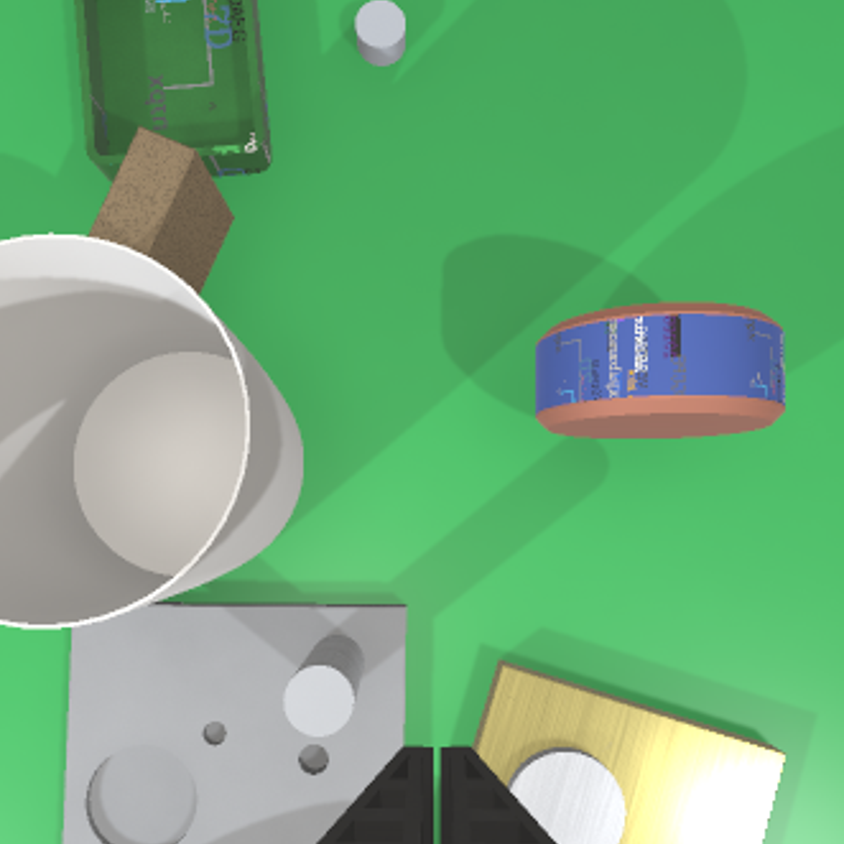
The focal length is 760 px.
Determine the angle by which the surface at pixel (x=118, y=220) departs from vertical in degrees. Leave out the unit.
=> 90
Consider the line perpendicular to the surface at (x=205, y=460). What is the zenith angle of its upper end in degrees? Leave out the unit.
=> 0
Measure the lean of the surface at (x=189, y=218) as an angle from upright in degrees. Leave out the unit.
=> 0
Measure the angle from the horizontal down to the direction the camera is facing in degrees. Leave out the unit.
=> 83
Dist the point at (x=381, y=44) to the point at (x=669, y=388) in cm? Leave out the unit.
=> 19
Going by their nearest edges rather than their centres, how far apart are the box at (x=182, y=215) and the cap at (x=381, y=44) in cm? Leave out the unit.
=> 9
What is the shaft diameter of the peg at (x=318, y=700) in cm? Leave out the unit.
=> 2
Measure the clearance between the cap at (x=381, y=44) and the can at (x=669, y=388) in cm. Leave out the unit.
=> 14
